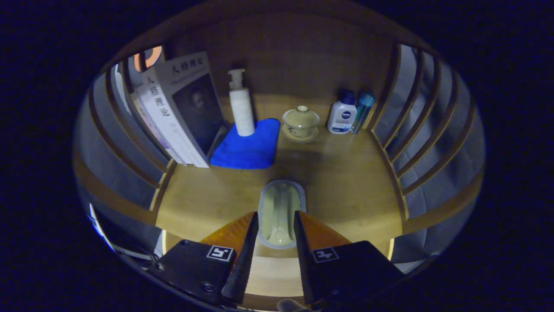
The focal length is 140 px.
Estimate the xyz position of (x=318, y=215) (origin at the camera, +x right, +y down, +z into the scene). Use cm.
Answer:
(6.2, 10.9, 20.6)

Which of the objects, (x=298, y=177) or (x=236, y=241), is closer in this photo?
(x=236, y=241)

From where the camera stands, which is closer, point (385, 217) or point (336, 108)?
point (385, 217)

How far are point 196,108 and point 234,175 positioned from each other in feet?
0.56

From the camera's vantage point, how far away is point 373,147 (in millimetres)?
305

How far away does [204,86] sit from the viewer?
0.22m

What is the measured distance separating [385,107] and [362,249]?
351 millimetres

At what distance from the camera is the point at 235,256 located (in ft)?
0.20

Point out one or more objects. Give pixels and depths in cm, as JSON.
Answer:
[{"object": "small pale green oblong dish", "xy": [280, 212], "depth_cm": 16.8}, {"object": "slim blue bottle", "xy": [362, 110], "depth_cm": 27.8}, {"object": "books", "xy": [173, 112], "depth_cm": 15.2}, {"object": "blue cloth", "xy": [249, 145], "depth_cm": 29.2}, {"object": "white lotion bottle", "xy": [342, 116], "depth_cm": 28.3}, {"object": "wooden countertop", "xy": [346, 182], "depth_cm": 24.6}]

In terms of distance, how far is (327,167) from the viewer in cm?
27.1

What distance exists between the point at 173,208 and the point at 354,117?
0.47 metres

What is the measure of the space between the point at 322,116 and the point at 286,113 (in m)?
0.10

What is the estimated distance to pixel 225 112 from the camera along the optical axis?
0.33 meters

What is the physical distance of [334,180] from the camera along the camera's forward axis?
25.0 centimetres

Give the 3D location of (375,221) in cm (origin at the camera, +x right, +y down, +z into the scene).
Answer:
(17.2, 13.3, 18.3)

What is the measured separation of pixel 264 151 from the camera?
0.925 ft

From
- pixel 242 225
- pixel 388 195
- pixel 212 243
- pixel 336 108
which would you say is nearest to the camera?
pixel 212 243

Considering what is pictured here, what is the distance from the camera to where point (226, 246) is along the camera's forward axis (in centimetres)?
7.2
